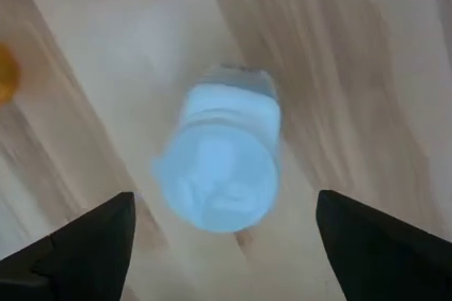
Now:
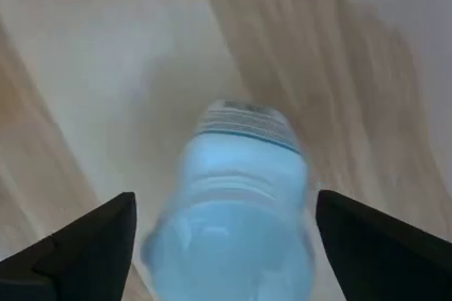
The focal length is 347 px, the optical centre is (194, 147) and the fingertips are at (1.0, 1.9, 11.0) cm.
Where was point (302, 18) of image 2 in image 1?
out of view
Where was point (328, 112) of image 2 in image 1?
[310, 71]
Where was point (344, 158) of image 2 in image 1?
[325, 111]
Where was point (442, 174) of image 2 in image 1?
[409, 120]
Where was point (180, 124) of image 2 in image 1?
[182, 85]
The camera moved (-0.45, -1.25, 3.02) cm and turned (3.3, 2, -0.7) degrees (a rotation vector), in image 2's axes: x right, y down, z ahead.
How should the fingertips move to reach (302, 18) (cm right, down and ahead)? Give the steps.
Same point in image 1: out of view, so can't triangulate
Depth by eye ~ 13.6 cm
Right of the camera = (x - centre x) * depth / focal length = (302 - 194) * 13.6 / 347 = 4.2 cm
Down from the camera = (y - centre y) * depth / focal length = (18 - 147) * 13.6 / 347 = -5.1 cm
From the fingertips = (right, down, depth) - fingertips = (4.2, -5.1, 13.6) - (1.0, 1.9, 11.0) = (3.2, -7.0, 2.6) cm
Would the fingertips close on that exact spot? no
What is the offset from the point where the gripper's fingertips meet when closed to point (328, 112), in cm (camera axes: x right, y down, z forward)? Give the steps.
Same point in image 1: (310, 71)
Lens distortion: small
Corrected for the turn = (310, 71) rotated by (-3.3, -2, 0.7) degrees = (296, 94)
Parallax in x = 296 - 328 = -32 px
Pixels from centre = 296 - 194 = 102 px
Depth = (focal length * move right - pixels from centre * move ahead) / parallax = (347 * (-0.45) - 102 * 3.02) / (-32) = (-156.15 - 308.04) / (-32) = -464.19 / (-32) = 14.5 cm
Right of the camera = (x - centre x) * depth / focal length = (328 - 194) * 14.5 / 347 = 5.6 cm
Down from the camera = (y - centre y) * depth / focal length = (112 - 147) * 14.5 / 347 = -1.5 cm
From the fingertips = (right, down, depth) - fingertips = (5.6, -1.5, 14.5) - (1.0, 1.9, 11.0) = (4.6, -3.4, 3.5) cm
Would the fingertips close on that exact spot? no
